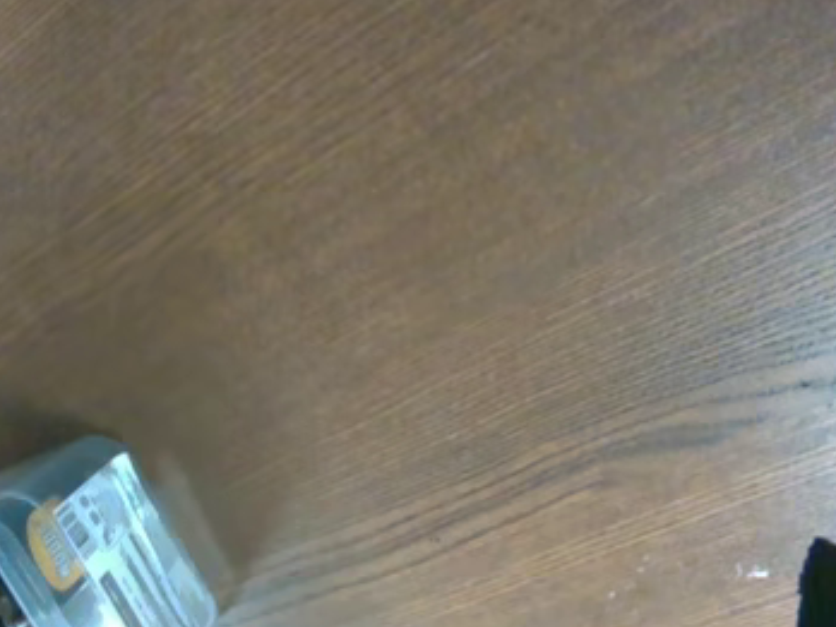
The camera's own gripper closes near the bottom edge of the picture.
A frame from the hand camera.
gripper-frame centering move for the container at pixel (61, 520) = left: 115 mm, down: 120 mm
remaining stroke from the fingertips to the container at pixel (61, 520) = 160 mm
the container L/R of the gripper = left
